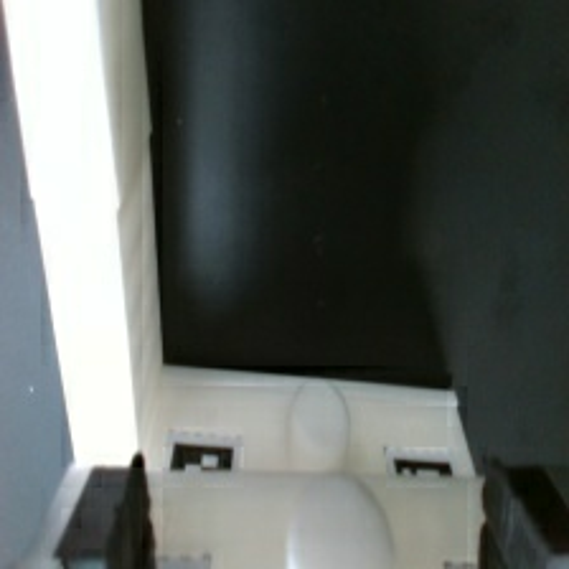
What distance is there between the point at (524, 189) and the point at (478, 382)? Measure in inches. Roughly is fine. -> 2 in
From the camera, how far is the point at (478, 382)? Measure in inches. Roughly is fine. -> 6 in
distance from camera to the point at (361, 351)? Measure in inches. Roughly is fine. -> 6 in
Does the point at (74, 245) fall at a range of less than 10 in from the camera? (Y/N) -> Y
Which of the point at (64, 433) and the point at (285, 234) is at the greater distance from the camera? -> the point at (64, 433)
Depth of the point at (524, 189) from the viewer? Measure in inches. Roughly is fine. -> 5 in
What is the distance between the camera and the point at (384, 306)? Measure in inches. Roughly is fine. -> 6 in
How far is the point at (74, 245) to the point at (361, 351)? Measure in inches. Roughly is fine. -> 4 in
